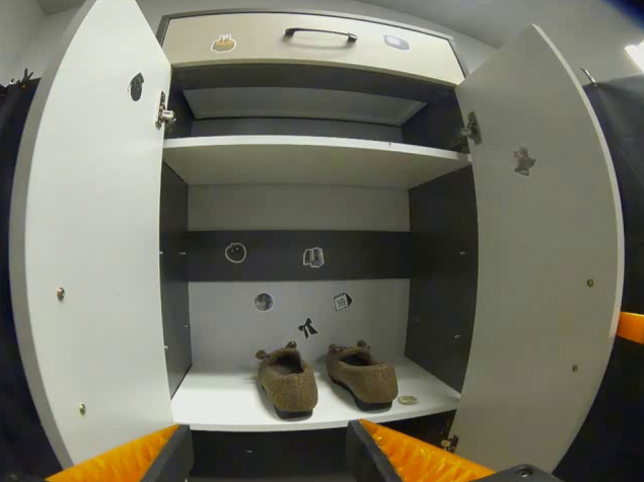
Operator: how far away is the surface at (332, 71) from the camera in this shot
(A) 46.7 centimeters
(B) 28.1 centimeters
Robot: A
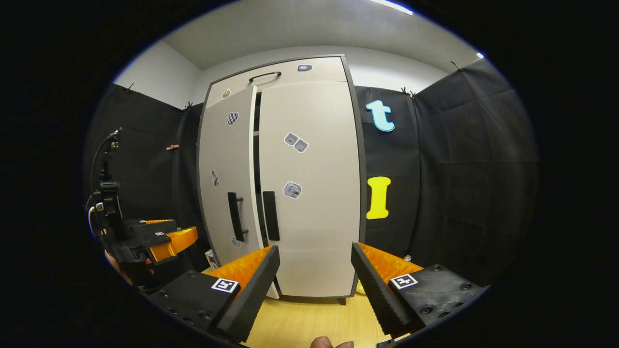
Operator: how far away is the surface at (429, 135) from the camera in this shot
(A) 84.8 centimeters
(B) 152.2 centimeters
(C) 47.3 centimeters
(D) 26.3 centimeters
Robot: A
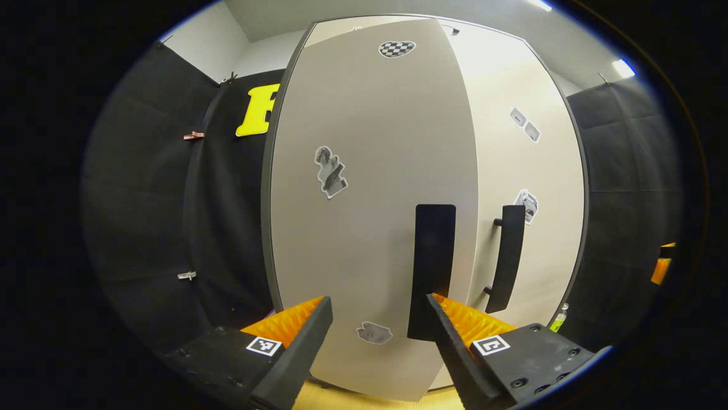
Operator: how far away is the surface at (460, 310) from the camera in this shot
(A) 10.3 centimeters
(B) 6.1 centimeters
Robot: A
